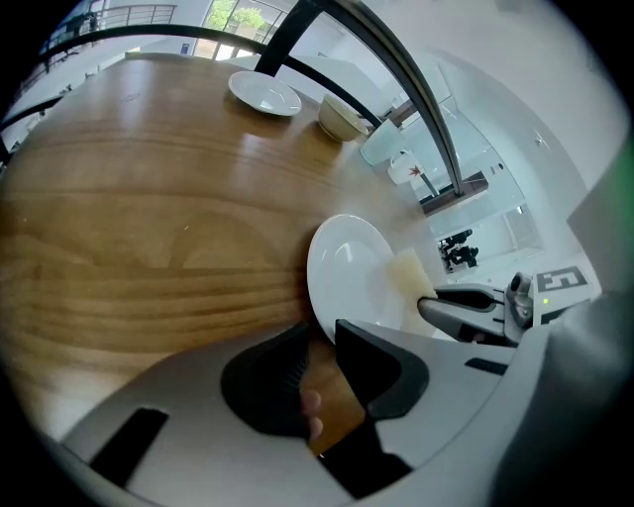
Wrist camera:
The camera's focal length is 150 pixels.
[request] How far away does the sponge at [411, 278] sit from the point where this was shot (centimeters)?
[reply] Close to 16.7cm.
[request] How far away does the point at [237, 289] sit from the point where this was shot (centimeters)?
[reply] Close to 8.9cm.
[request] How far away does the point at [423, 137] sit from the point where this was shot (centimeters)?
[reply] Close to 252.0cm.
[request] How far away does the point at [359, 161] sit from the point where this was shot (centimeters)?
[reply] Close to 28.4cm.
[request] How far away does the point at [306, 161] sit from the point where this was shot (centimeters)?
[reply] Close to 17.4cm.
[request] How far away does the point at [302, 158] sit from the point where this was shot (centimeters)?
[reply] Close to 17.2cm.
